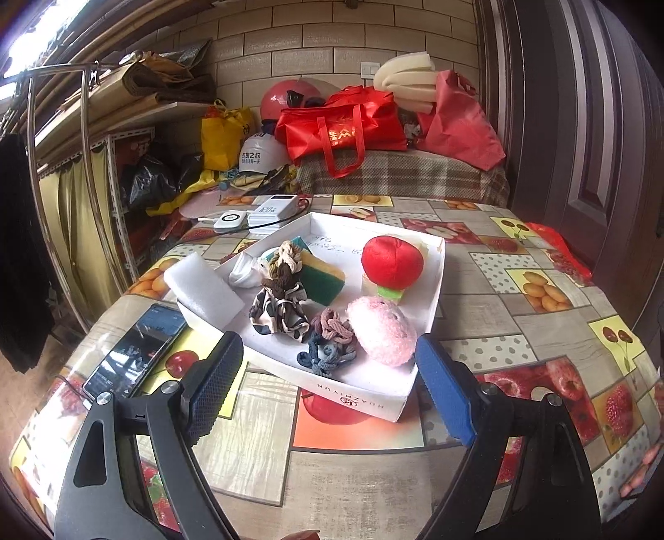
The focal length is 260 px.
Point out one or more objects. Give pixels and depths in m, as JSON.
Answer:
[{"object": "fruit-print counter", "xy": [539, 332], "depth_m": 0.238}]

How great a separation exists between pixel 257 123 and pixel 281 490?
1.148m

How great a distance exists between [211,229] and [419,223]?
441 millimetres

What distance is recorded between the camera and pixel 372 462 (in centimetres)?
14.6

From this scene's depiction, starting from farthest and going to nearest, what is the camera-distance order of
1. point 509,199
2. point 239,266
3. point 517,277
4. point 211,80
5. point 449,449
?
1. point 211,80
2. point 509,199
3. point 517,277
4. point 239,266
5. point 449,449

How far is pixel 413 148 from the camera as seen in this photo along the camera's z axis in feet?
2.601

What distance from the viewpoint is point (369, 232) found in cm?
41.1

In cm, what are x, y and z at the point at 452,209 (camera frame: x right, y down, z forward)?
(32.5, -16.6, 60.8)

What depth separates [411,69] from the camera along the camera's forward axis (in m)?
0.608

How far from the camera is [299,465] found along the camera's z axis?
14.5 cm

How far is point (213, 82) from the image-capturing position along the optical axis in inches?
33.36

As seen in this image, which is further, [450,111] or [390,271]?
[450,111]

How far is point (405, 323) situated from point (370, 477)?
12.9 cm

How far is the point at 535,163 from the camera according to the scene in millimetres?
617

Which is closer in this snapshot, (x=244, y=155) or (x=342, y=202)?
(x=342, y=202)

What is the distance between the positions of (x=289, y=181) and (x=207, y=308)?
692 millimetres

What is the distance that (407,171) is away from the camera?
734 mm

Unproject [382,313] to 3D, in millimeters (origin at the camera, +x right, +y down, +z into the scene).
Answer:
(45, 35, 208)
